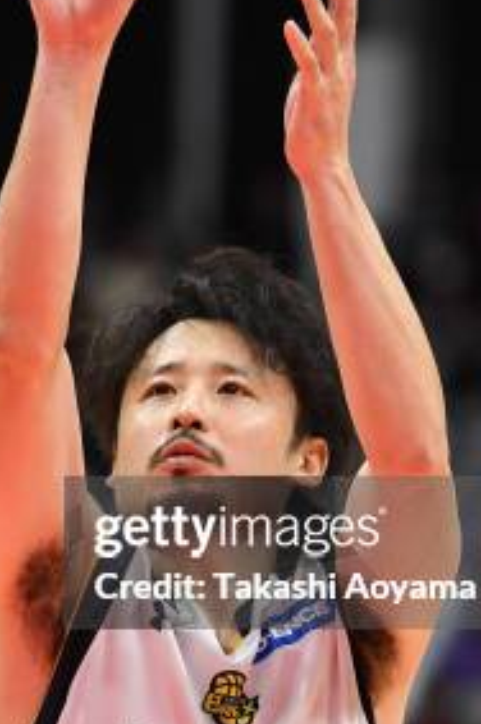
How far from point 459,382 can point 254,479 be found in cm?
2066

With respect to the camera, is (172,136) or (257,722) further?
(172,136)

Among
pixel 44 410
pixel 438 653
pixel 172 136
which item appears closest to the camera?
pixel 44 410

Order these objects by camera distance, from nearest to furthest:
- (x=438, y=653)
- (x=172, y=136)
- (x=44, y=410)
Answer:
(x=44, y=410)
(x=438, y=653)
(x=172, y=136)

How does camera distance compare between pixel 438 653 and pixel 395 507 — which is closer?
pixel 395 507

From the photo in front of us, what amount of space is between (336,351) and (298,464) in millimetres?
377

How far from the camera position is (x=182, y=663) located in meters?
7.11

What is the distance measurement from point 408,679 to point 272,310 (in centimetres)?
58

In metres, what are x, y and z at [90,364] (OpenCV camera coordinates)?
(-0.22, 0.00, 7.65)

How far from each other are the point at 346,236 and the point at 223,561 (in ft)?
1.63

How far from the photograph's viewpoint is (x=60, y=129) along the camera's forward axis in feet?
22.6

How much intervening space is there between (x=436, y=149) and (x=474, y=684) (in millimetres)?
10877

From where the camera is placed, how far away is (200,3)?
36.3m

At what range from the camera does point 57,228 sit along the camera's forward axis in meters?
6.79

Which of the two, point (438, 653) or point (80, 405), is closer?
point (80, 405)

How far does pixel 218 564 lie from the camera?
720 centimetres

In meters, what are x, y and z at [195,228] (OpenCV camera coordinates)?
(-0.27, -0.79, 30.77)

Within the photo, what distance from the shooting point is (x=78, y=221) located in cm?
688

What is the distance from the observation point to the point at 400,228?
97.9 ft

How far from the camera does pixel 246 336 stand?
7394 millimetres

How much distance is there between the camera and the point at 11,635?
23.0 ft

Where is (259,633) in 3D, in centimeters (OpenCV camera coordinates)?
(3, 38, 721)

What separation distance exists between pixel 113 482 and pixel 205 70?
2906 centimetres
